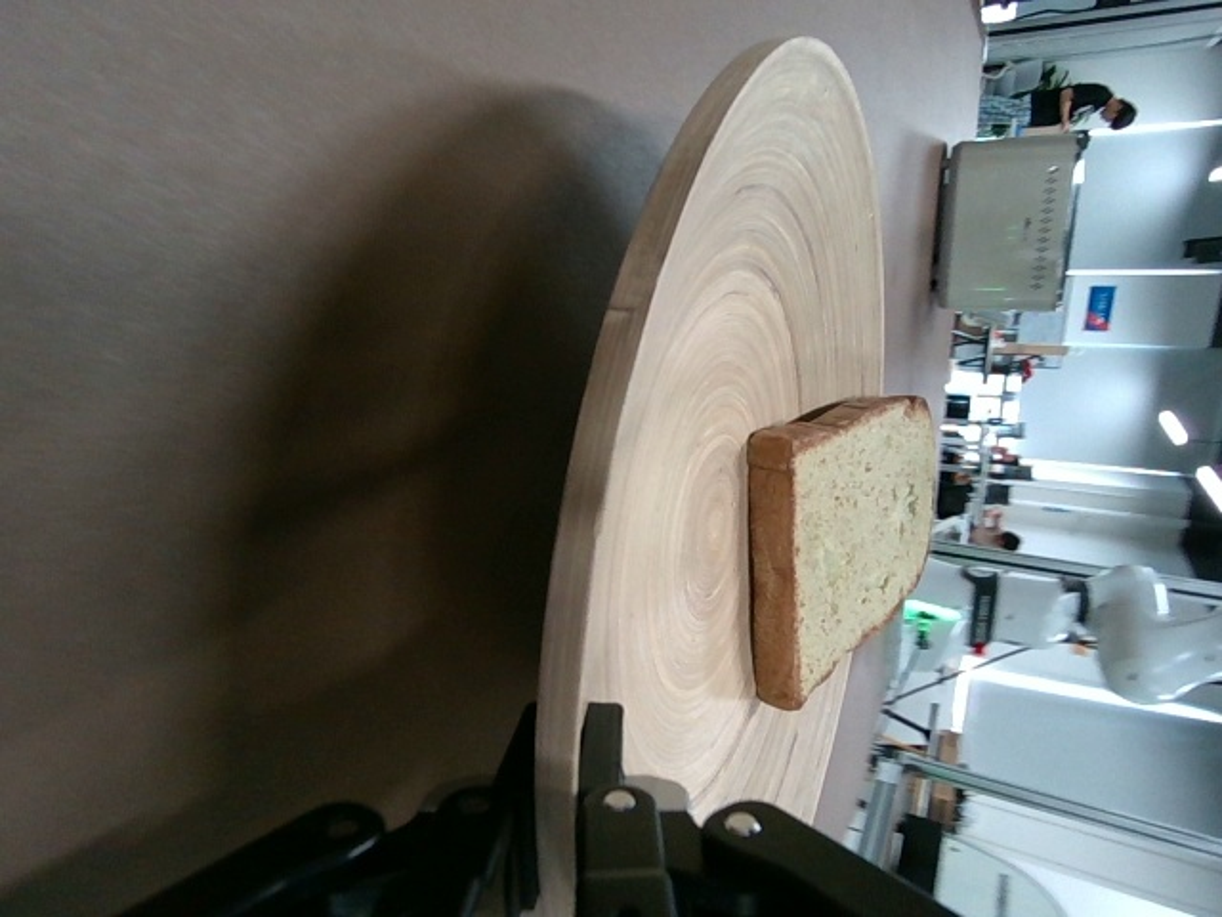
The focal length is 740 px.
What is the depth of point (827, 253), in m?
0.28
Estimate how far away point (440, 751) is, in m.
0.19
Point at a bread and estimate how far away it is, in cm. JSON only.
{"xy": [842, 478], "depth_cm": 29.5}
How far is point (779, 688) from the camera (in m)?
0.30
